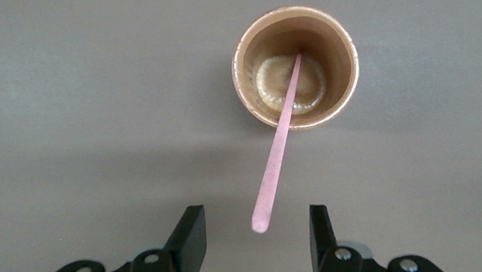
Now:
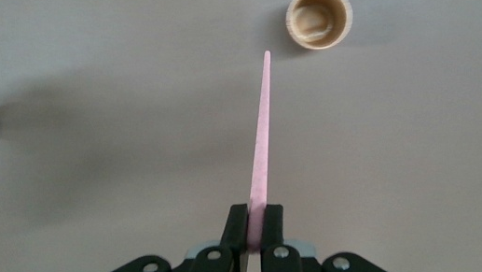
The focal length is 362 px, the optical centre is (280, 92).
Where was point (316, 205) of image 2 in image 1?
out of view
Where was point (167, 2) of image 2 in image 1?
[52, 22]
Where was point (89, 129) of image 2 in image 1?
out of view
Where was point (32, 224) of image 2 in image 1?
out of view
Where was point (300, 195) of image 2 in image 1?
out of view
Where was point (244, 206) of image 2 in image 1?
on the gripper
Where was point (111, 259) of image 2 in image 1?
out of view
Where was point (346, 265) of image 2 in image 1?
on the gripper
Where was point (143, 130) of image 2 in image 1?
out of view
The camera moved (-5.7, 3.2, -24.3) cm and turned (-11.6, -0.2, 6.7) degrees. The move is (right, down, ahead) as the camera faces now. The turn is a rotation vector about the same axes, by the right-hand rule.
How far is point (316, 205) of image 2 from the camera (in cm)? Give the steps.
Same point in image 1: out of view, so can't triangulate
Depth ≈ 64.1 cm
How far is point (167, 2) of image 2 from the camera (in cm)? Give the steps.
Same point in image 1: (52, 22)
Lens distortion: small
Corrected for the turn = (52, 22) rotated by (11.6, 0.2, -6.7) degrees = (30, -28)
Shift in x = 30 - 167 = -137 px
Pixels from centre = 30 - 280 = -250 px
Depth = (focal length · move right - pixels from centre · move ahead) / shift = (362 · (-5.7) - (-250) · (-24.3)) / (-137) = (-2063.4 - 6075) / (-137) = -8138.4 / (-137) = 59.4 cm
